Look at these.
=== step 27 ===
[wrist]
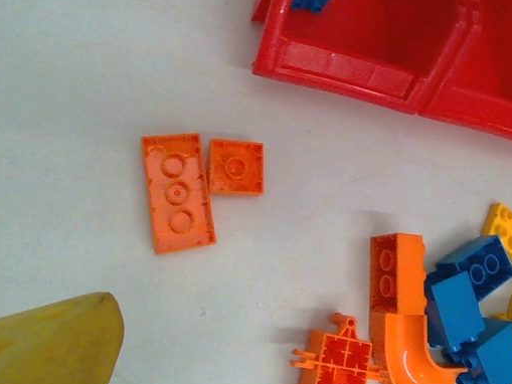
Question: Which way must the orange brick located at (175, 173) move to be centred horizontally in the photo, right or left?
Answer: right

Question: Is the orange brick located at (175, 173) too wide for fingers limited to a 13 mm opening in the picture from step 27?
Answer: Yes.

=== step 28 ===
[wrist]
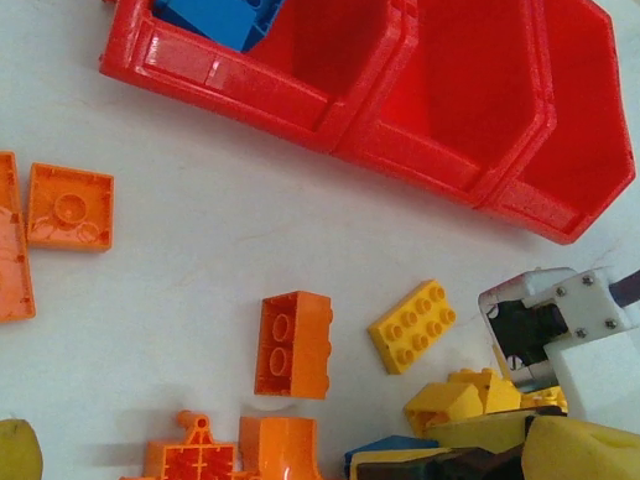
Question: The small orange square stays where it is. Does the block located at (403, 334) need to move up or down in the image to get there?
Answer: up

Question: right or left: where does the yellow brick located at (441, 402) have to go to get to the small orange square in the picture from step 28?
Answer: left

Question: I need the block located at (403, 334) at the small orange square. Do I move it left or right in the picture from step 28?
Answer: left

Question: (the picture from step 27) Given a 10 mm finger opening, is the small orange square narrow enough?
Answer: No.

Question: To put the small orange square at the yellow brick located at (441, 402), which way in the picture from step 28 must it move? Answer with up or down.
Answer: down

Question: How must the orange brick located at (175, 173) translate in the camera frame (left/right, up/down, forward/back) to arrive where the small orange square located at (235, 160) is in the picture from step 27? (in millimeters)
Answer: right by 30, up by 7, forward by 19

